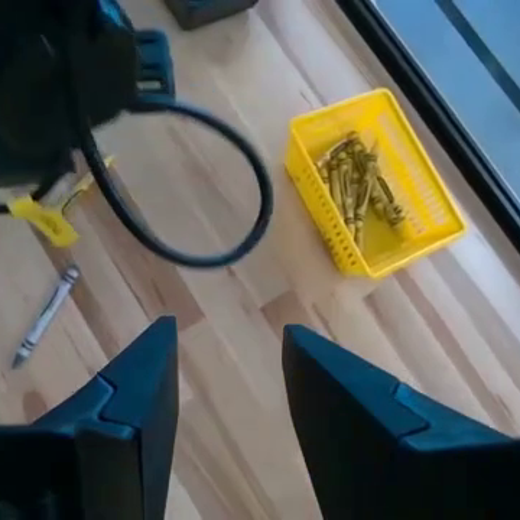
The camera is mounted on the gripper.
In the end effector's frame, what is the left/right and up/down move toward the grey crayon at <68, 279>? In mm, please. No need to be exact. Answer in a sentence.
To center the grey crayon at <68, 279> on the tool axis, the gripper moves 118 millimetres left and 94 millimetres down.

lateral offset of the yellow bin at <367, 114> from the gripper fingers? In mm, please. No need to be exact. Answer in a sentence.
In the left-right direction, the yellow bin at <367, 114> is displaced from the claw by 151 millimetres right.

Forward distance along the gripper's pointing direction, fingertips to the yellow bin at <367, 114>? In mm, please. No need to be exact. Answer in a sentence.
The approach depth from the fingertips to the yellow bin at <367, 114> is about 374 millimetres.

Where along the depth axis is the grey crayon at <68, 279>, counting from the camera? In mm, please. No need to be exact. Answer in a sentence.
The estimated depth of the grey crayon at <68, 279> from the camera is 386 millimetres.

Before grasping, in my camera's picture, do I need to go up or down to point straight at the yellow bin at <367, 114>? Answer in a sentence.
Seen from the hand camera, aiming at the yellow bin at <367, 114> calls for a shift up.

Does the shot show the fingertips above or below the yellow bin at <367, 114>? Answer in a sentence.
In the shot, the fingertips are below the yellow bin at <367, 114>.

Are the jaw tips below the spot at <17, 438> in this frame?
No.

